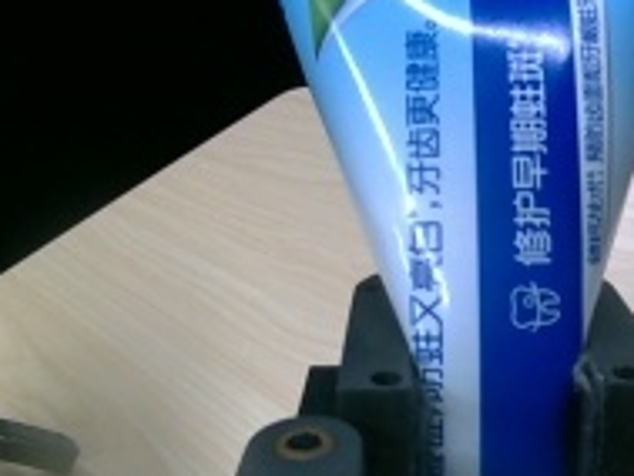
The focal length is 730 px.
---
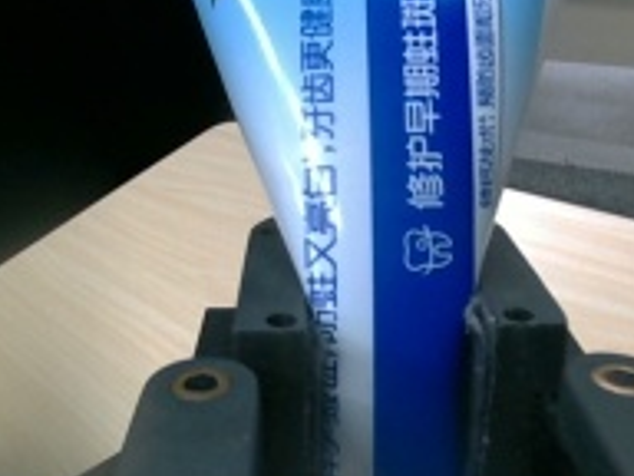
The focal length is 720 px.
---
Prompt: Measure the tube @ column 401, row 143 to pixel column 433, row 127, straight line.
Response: 0.004 metres

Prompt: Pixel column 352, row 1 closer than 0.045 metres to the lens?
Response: no

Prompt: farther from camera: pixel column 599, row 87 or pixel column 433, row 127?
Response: pixel column 599, row 87

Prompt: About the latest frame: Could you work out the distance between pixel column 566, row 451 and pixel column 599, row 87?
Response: 1.725 metres

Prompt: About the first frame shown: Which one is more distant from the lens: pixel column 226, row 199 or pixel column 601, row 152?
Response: pixel column 226, row 199

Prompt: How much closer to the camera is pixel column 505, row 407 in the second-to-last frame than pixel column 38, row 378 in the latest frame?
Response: 0.383 metres

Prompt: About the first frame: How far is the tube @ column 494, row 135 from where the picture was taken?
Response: 0.078 metres

